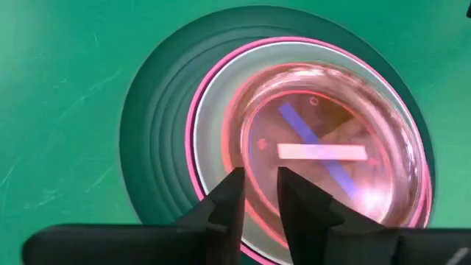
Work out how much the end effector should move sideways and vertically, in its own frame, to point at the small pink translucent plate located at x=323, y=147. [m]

It's 0.059 metres right and 0.021 metres down in the gripper's frame.

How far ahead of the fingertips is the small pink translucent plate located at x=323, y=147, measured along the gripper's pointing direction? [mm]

Estimated 82 millimetres.

